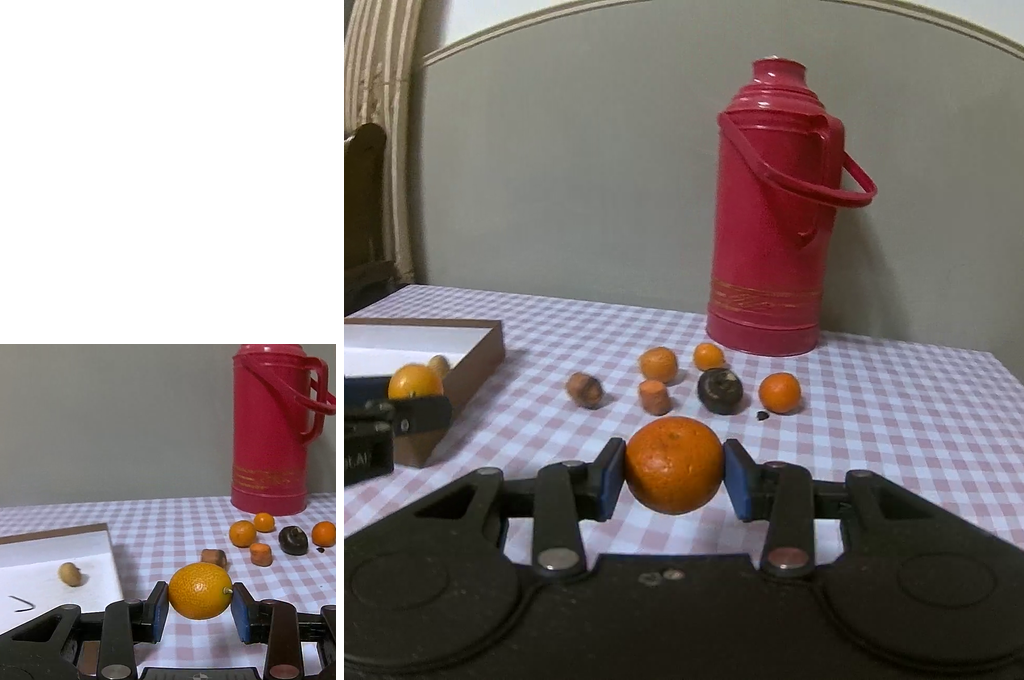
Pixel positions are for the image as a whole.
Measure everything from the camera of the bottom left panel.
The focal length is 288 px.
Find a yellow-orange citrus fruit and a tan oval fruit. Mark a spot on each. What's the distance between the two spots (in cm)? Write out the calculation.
Yellow-orange citrus fruit: pixel (200, 591), depth ≈ 13.7 cm
Tan oval fruit: pixel (70, 573), depth ≈ 29.5 cm
Offset in the image plane ≈ 14.7 cm
Depth offset = 29.5 − 13.7 = 15.8 cm
Total distance = √(offset in the image plane² + depth offset²) = √(14.7² + 15.8²) = 21.6 cm
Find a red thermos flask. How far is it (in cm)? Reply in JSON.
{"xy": [272, 420], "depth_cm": 44.5}
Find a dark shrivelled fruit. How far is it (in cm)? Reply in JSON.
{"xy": [293, 540], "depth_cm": 36.5}
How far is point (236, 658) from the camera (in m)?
0.21
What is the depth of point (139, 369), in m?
0.53
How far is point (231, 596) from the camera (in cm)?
14.0
